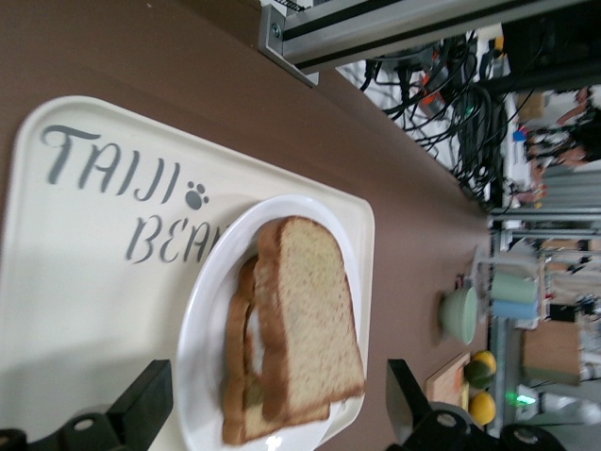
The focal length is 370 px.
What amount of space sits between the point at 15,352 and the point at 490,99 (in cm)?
97.5

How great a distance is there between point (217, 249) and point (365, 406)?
375 millimetres

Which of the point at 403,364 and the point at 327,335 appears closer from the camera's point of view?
the point at 403,364

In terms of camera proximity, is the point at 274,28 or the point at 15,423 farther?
the point at 274,28

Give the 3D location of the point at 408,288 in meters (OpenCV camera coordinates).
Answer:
(0.181, 0.106, 0.612)

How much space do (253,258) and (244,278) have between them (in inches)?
0.65

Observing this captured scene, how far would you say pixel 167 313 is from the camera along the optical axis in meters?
0.237

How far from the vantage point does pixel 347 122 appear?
43.8 cm

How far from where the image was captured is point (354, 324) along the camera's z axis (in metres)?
0.301

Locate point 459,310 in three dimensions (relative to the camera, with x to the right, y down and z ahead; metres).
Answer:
(0.328, 0.177, 0.748)

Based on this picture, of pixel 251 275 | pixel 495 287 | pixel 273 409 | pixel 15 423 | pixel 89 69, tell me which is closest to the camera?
pixel 15 423

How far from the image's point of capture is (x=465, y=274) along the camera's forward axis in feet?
3.209

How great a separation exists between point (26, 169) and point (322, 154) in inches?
10.69

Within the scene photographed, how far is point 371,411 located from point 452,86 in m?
0.590

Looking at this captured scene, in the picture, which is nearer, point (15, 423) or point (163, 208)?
point (15, 423)

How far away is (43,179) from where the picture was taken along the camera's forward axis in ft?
0.590

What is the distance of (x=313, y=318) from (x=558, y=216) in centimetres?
124.0

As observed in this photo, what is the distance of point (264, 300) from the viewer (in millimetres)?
237

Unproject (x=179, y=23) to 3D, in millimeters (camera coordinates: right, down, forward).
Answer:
(-81, -137, 246)

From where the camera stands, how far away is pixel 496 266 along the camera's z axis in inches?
40.79

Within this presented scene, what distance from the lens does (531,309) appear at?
3.209ft

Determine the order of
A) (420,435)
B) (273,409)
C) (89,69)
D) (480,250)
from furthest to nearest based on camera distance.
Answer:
(480,250) → (273,409) → (89,69) → (420,435)

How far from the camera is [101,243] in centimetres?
20.2
